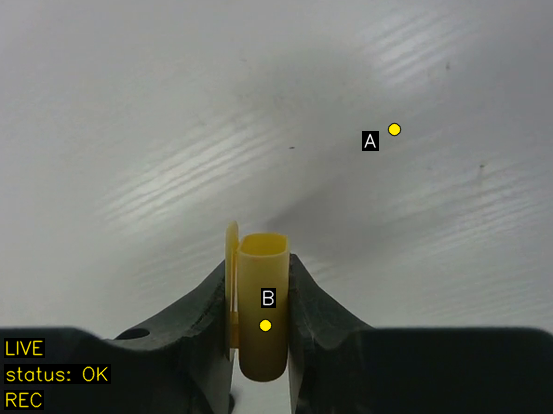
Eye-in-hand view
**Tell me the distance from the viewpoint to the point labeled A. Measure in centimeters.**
14.8 centimetres

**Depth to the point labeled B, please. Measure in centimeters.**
10.2 centimetres

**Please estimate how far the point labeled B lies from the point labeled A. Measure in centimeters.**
9.4 centimetres

